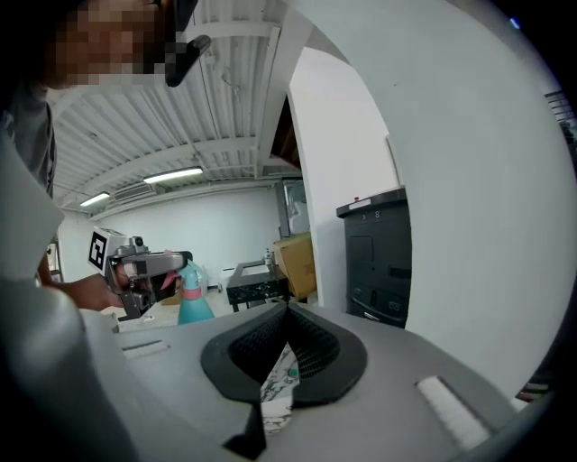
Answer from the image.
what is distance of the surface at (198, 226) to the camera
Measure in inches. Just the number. 122.3
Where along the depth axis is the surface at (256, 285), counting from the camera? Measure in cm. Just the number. 105.0
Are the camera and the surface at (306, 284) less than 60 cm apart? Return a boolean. False
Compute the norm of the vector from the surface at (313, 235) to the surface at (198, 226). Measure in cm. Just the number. 323.8
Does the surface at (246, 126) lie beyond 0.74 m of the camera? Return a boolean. True
